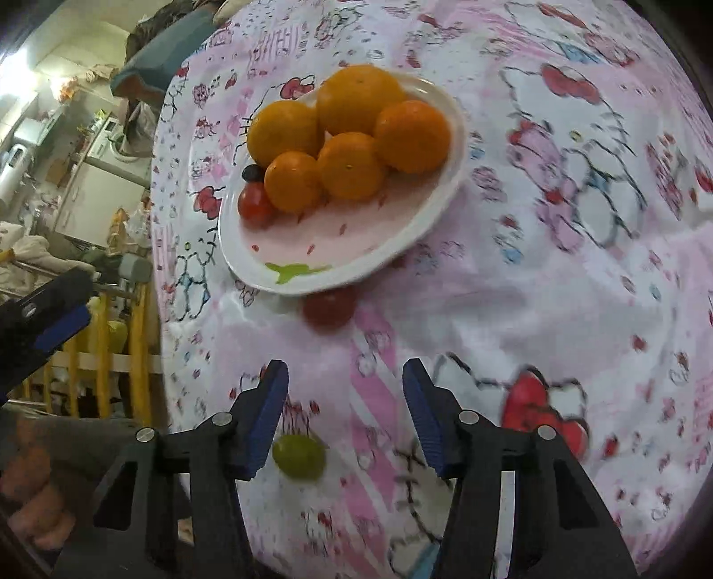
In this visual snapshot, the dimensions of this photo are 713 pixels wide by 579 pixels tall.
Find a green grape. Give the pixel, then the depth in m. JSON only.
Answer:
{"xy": [299, 457], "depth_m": 0.132}

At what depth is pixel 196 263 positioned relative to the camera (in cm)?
22.7

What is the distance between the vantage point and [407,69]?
171mm

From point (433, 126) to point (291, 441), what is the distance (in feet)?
0.619

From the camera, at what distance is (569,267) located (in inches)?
4.00

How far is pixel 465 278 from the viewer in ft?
0.420

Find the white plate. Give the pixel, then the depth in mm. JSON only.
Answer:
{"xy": [428, 223], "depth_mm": 120}

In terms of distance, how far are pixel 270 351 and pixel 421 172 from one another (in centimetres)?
14.7

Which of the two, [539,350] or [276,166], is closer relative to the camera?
[539,350]

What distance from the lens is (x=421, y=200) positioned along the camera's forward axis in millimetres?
145

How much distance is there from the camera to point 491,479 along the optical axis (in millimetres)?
49

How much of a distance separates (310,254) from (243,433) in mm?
128

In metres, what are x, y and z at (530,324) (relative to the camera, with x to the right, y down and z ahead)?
(0.088, 0.014, 0.110)

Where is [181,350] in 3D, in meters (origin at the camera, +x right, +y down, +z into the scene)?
(-0.150, 0.049, 0.215)

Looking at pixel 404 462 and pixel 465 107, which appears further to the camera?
pixel 465 107

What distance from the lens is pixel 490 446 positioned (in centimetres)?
6.0

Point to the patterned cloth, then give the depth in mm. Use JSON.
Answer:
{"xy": [557, 290], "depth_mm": 104}

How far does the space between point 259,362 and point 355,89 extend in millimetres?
193

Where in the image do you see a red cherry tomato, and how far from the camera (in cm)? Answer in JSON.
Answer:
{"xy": [330, 307], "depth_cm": 16.6}

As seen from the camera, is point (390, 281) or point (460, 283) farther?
point (390, 281)

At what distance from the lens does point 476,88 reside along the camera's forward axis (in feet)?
0.452

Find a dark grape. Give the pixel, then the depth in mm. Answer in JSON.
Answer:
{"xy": [252, 173], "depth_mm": 199}
